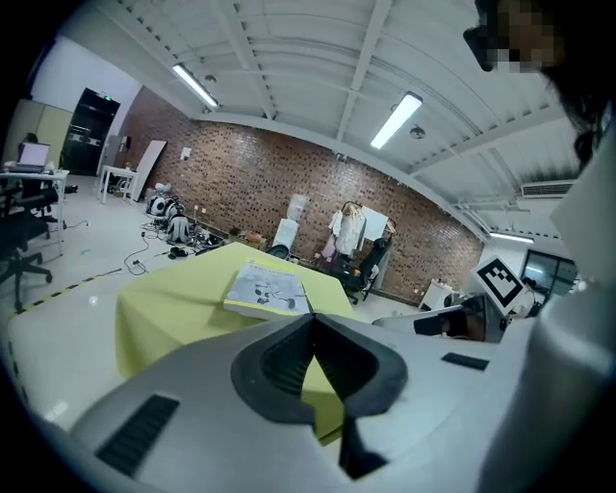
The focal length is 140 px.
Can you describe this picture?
A wide fisheye view from a gripper shows a book on a table with a yellow-green cloth, in a large room with a brick wall, desks and office chairs.
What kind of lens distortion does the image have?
Strong fisheye curving with dark corners.
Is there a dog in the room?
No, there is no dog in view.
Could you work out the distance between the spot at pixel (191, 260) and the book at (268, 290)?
1.0 feet
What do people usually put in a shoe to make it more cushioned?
An insole.
